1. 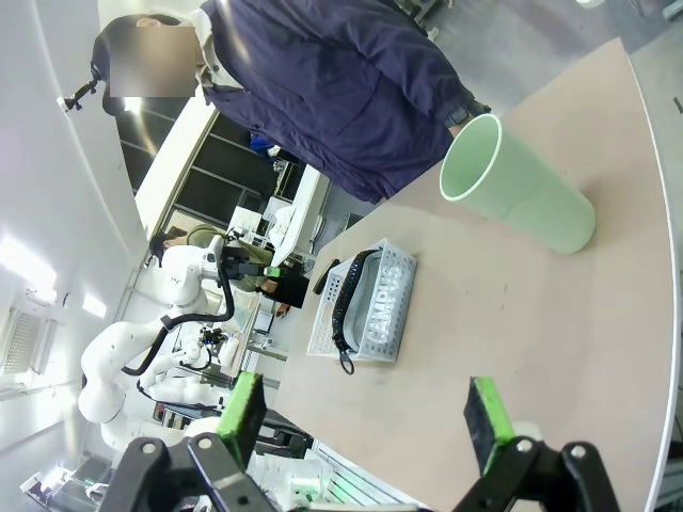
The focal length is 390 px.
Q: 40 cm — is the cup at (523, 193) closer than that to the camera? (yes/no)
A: yes
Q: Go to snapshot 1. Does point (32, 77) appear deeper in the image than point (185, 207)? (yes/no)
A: no
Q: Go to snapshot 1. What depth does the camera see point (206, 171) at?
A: around 591.4 cm
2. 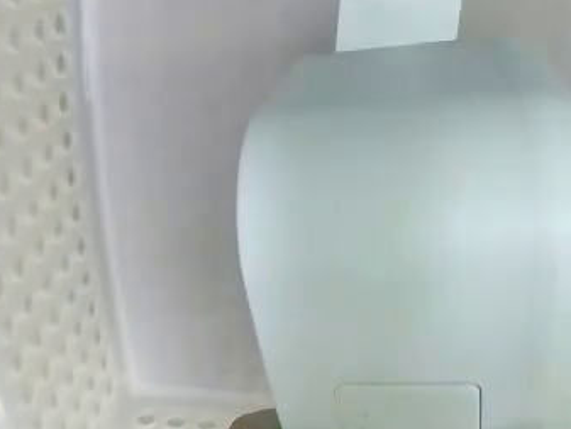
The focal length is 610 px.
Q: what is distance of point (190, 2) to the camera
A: around 17.4 cm
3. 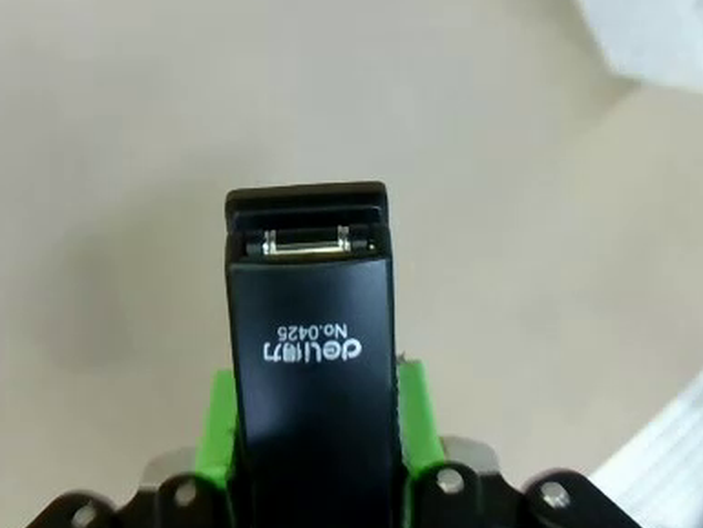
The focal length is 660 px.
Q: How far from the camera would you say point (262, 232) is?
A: around 11.2 cm
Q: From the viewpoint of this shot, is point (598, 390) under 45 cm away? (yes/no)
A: yes
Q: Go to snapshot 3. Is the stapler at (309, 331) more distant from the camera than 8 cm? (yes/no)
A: yes
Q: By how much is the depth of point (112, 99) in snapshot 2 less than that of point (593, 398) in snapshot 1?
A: 9.0 cm
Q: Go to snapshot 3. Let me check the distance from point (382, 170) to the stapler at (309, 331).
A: around 15.9 cm
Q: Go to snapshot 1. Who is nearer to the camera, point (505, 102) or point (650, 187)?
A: point (650, 187)
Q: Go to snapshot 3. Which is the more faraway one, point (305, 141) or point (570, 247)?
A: point (570, 247)
